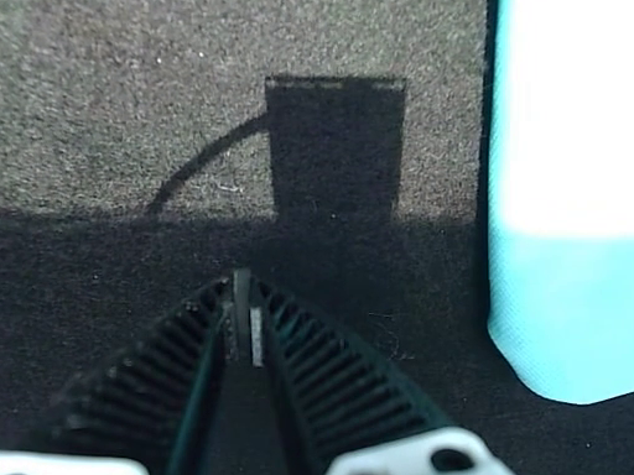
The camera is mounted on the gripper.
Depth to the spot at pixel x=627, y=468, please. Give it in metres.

about 0.256 metres

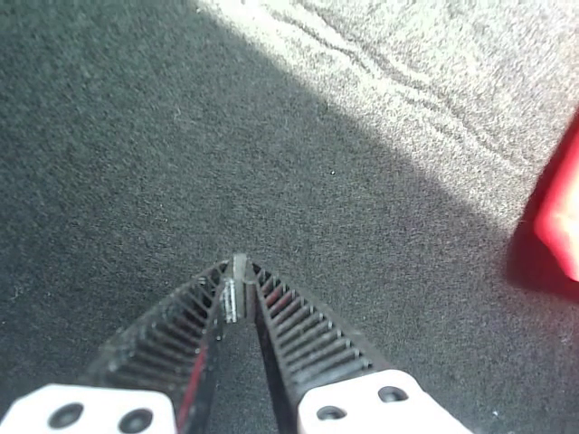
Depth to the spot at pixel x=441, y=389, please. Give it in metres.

about 0.224 metres

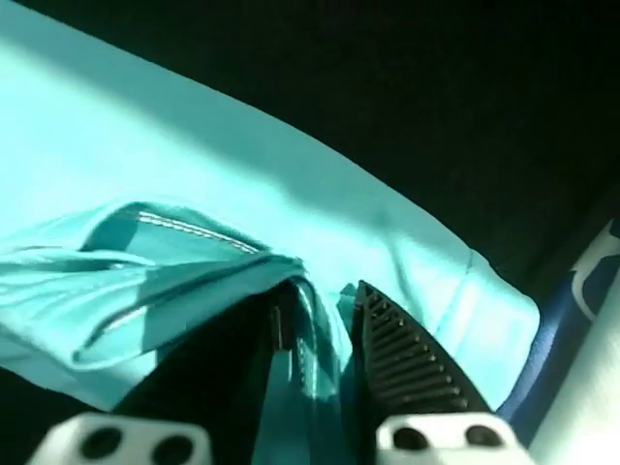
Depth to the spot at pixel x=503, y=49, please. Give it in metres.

about 0.144 metres

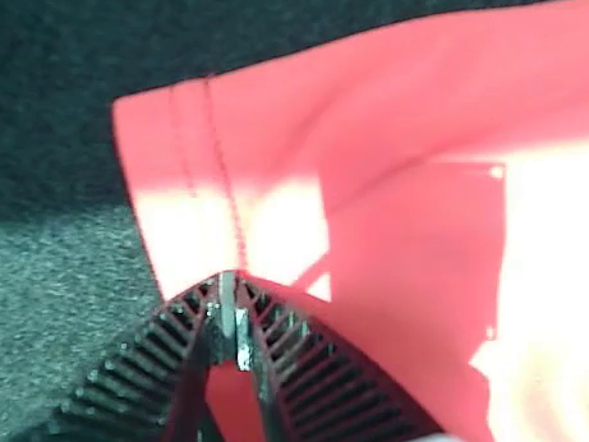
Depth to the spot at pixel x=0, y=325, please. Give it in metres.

about 0.142 metres

